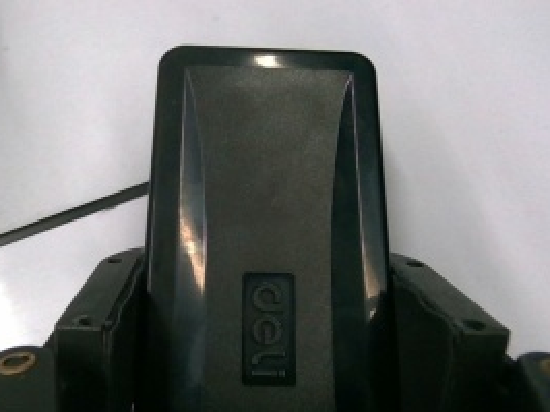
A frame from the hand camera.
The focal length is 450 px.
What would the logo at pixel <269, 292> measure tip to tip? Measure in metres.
About 0.019 m
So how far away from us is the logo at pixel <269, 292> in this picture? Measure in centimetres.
About 7.9 cm
